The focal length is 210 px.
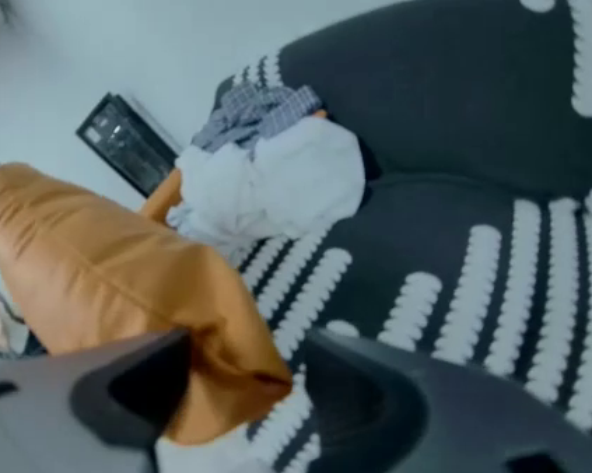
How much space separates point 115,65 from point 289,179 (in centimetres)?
125.6

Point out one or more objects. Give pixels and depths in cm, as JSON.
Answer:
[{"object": "white cloth", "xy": [270, 185], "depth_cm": 41.5}]

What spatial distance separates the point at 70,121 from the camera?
41.49 inches

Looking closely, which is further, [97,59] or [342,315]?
[97,59]

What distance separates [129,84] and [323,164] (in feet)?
4.201

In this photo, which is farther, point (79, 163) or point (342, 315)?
point (79, 163)

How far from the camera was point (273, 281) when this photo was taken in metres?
0.370

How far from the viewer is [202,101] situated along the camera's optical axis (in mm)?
706

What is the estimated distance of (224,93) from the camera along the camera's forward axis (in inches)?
19.98

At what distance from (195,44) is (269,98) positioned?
39.5 cm

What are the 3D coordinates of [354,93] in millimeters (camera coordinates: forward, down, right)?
(334, -248, 115)

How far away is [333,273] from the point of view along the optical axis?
334 millimetres

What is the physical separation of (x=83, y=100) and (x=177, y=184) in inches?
76.58

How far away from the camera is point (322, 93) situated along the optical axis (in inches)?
14.30

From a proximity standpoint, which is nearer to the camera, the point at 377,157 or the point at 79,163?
the point at 377,157

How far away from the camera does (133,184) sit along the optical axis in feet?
3.939

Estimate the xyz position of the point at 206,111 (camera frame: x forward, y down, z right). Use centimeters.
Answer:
(75.2, -53.8, -35.8)

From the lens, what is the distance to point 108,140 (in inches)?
36.96
